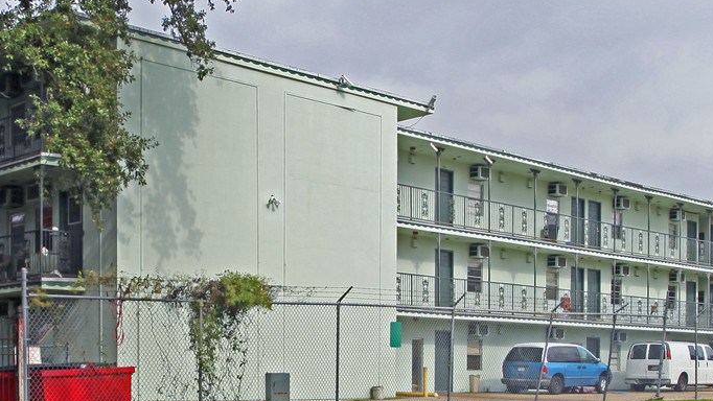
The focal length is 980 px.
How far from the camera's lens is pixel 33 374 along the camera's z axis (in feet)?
42.3

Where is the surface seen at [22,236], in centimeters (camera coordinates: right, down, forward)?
(-893, 97, 2598)

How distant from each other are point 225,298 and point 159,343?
7.32m

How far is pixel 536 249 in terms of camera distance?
37606 millimetres

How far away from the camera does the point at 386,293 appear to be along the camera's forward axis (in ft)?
97.9

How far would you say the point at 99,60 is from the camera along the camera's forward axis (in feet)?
64.8

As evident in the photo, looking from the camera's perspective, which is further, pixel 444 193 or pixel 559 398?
pixel 444 193

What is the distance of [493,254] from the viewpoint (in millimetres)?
36746

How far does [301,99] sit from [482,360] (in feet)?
41.4

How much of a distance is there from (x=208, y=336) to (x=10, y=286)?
11.0 m

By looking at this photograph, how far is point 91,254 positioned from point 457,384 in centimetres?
1493

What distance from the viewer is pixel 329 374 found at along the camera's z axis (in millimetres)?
27320

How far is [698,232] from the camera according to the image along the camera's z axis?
48.5 m

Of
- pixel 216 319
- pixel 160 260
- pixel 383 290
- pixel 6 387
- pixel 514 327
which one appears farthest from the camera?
pixel 514 327

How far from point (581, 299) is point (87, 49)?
2600 cm

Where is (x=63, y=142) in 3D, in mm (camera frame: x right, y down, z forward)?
(-5753, -1135, 19130)

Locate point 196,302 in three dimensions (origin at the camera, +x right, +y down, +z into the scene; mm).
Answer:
(-2560, 1627, 15525)

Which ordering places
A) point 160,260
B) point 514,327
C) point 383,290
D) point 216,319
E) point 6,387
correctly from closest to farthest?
1. point 6,387
2. point 216,319
3. point 160,260
4. point 383,290
5. point 514,327

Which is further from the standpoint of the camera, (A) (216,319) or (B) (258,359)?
(B) (258,359)

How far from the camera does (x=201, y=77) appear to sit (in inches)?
887

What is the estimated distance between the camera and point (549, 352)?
31.7 metres

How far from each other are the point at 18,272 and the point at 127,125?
493 cm

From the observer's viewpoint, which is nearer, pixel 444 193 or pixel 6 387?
pixel 6 387
